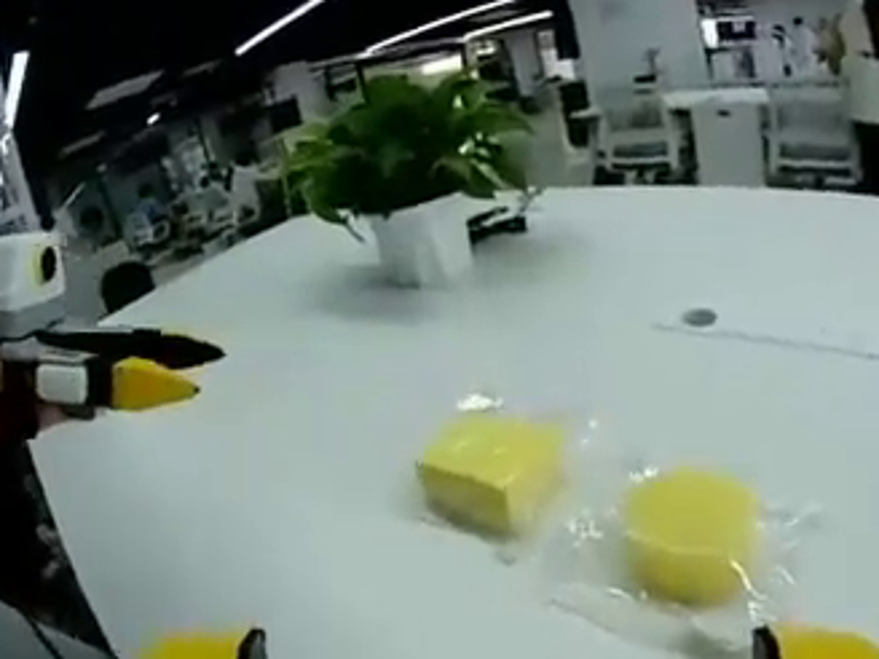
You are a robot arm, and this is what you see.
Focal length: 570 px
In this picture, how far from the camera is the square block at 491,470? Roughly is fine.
379 mm

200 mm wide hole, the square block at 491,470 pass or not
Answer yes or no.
yes

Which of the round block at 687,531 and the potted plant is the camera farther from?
the potted plant

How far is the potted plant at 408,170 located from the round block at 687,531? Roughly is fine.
647 mm

